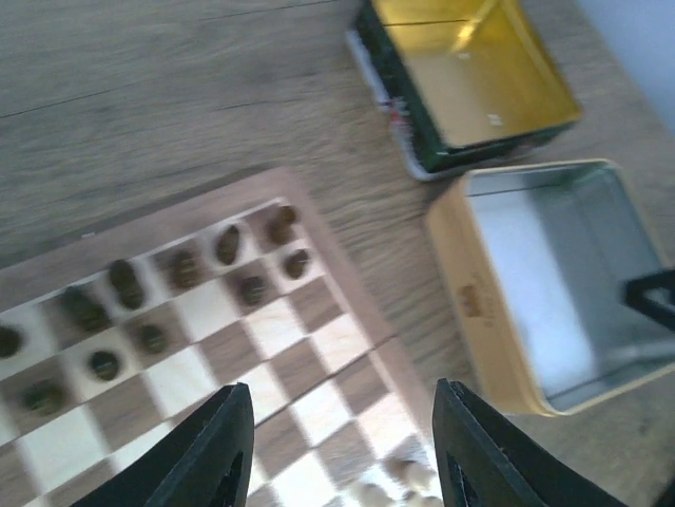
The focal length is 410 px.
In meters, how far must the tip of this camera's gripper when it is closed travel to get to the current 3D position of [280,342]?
0.166

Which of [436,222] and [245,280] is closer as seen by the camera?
[245,280]

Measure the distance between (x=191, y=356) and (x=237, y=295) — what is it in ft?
0.147

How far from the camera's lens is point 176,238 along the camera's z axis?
257mm

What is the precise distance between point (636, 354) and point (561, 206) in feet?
0.501

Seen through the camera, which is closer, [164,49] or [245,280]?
[245,280]

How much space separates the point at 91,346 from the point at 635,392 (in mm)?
433

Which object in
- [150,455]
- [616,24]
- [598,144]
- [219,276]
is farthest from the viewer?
[616,24]

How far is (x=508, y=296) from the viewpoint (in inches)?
13.89

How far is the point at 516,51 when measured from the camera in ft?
1.394

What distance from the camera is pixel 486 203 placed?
38.0 centimetres

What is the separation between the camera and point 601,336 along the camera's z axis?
372 mm

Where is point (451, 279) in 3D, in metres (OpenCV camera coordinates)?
(0.087, 0.018, 0.327)

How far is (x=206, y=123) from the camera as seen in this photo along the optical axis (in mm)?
317

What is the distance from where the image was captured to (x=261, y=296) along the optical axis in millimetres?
251

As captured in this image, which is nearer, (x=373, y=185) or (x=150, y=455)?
(x=150, y=455)

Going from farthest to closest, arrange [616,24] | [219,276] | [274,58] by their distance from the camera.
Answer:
[616,24] > [274,58] > [219,276]

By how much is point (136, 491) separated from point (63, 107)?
318 mm

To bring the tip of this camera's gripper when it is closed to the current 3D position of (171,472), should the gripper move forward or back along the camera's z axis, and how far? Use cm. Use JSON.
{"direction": "back", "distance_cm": 3.9}

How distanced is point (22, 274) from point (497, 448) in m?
0.257

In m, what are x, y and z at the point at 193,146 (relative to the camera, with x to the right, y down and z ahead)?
(-0.111, -0.083, 0.307)

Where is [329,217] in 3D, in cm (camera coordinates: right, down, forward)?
(-1.0, -3.1, 32.5)

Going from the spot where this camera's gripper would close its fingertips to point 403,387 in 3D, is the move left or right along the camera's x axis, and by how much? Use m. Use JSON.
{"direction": "right", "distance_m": 0.040}

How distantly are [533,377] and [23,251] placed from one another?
32.9 cm

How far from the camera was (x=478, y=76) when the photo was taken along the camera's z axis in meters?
0.434

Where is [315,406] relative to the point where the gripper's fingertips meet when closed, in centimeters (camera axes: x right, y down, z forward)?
(-1.6, 5.6, 15.5)

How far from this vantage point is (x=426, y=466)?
26.0 cm
